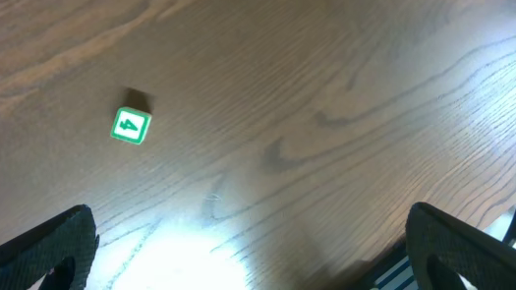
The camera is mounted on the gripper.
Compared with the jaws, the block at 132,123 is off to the left.
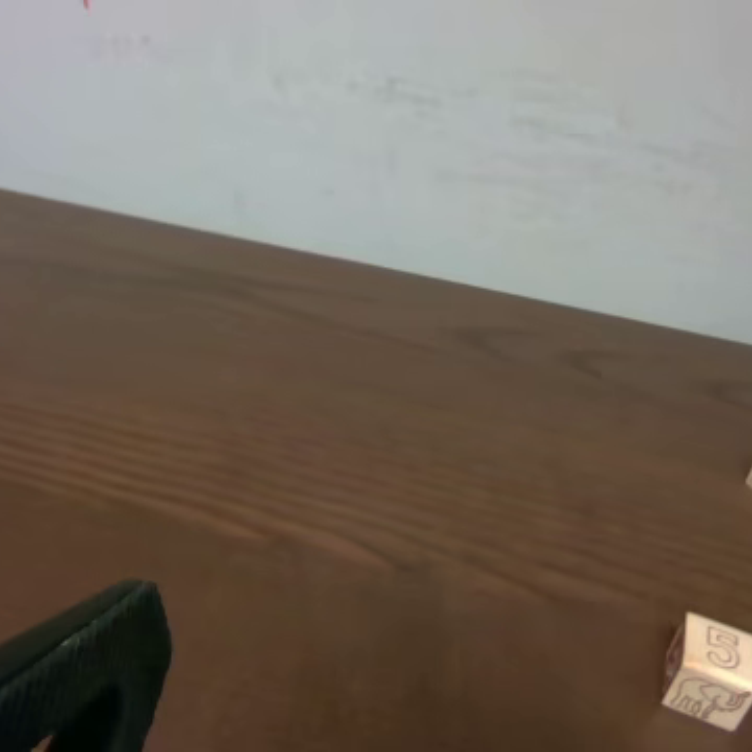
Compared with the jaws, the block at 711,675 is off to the right.
